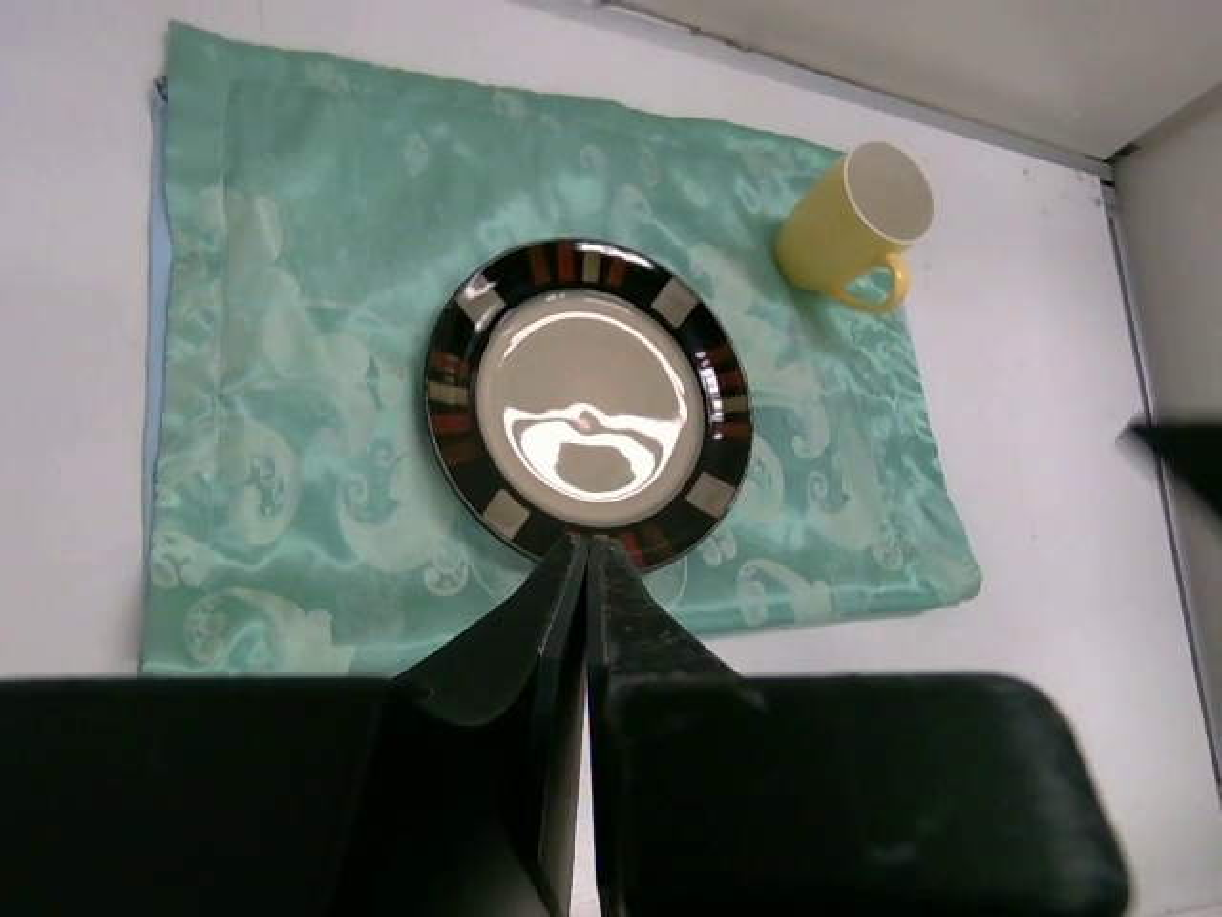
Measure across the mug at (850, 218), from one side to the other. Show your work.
True size ≈ 8.7 cm
Edges: (801, 200), (916, 242)
Size in the image = sqrt((916 - 801)^2 + (242 - 200)^2) = 122 px
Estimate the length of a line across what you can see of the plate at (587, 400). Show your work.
True size ≈ 22.2 cm
Edges: (424, 384), (751, 419)
Size in the image = sqrt((751 - 424)^2 + (419 - 384)^2) = 329 px
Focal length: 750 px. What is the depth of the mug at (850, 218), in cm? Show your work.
Depth = focal length * true size / size in the image = 750 * 8.7 / 122 = 53.5 cm
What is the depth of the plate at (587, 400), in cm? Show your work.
Depth = focal length * true size / size in the image = 750 * 22.2 / 329 = 50.6 cm
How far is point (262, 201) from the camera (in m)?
0.438
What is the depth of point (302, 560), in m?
0.409
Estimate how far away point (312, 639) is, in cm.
39.6
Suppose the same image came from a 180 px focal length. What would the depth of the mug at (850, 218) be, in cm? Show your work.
Depth = focal length * true size / size in the image = 180 * 8.7 / 122 = 12.8 cm
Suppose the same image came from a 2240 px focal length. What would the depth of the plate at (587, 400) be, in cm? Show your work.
Depth = focal length * true size / size in the image = 2240 * 22.2 / 329 = 151.1 cm
